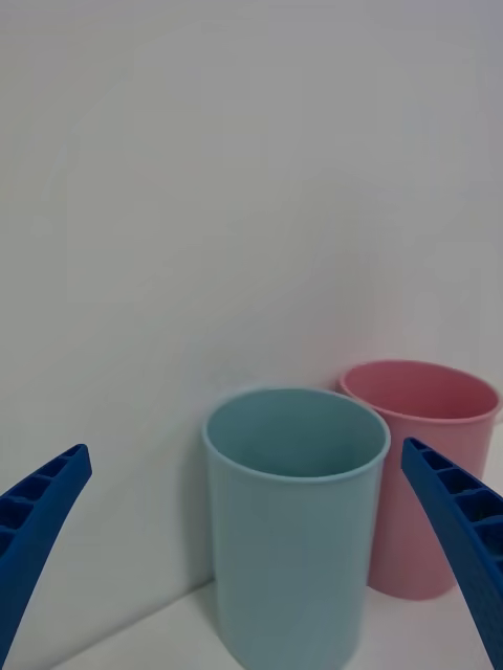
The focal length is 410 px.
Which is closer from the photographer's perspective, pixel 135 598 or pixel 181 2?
pixel 181 2

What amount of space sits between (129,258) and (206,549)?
1.078 feet

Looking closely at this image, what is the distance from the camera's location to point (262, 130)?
0.388 m

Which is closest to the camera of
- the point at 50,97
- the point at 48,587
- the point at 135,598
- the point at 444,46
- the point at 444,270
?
the point at 50,97

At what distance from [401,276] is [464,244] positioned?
0.144m

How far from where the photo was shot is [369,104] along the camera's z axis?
0.453 metres

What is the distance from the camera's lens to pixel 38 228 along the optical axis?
1.000 ft

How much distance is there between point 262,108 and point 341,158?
11.0 cm

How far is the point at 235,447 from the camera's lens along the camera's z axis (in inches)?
16.62

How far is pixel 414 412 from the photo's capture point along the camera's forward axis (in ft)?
1.747

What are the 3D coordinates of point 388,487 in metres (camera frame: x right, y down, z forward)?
(0.138, 0.150, 0.408)

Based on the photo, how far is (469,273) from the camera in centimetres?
63.0

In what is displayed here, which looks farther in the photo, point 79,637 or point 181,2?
point 79,637

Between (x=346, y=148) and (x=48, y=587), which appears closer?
(x=48, y=587)

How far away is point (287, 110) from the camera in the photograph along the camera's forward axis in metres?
0.399

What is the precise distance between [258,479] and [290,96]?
353 mm

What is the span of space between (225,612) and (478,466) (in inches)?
11.22

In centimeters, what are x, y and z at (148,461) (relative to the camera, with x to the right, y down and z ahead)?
(-9.8, 12.0, 39.6)

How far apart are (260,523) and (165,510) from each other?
0.463ft

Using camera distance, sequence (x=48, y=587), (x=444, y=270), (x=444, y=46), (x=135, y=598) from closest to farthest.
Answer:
(x=48, y=587), (x=135, y=598), (x=444, y=46), (x=444, y=270)

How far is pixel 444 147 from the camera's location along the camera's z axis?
536mm

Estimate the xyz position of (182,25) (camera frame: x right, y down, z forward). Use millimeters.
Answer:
(-54, -252, 329)

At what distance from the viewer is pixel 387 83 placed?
1.506ft
